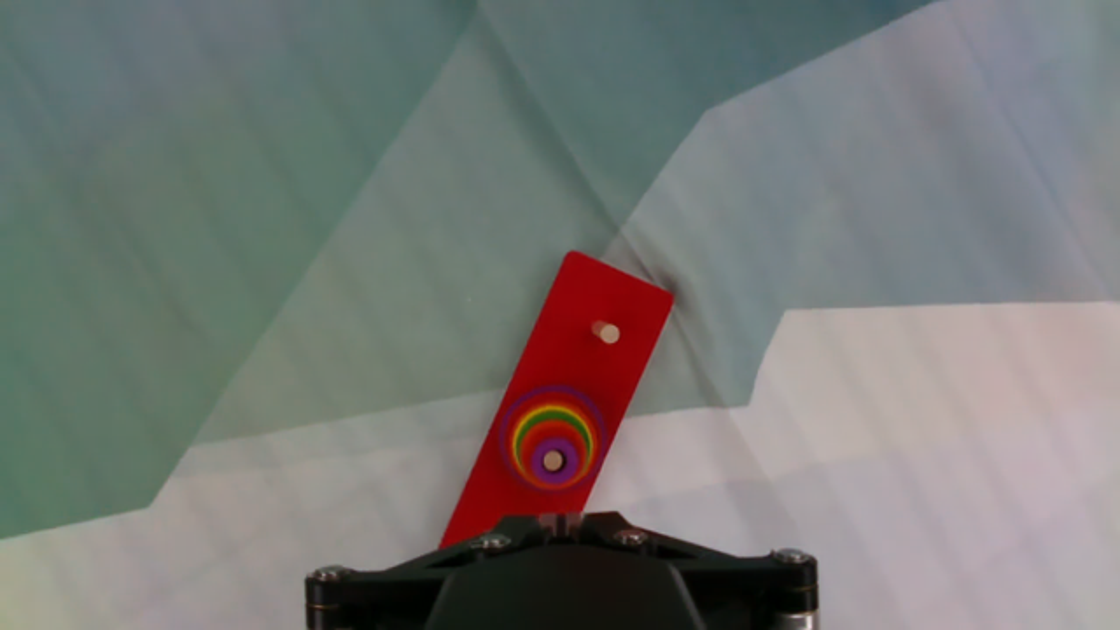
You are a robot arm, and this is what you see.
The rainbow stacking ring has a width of 0.046 metres.
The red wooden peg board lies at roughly 0.380 metres from the camera.
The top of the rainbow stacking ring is 0.073 metres above the table.
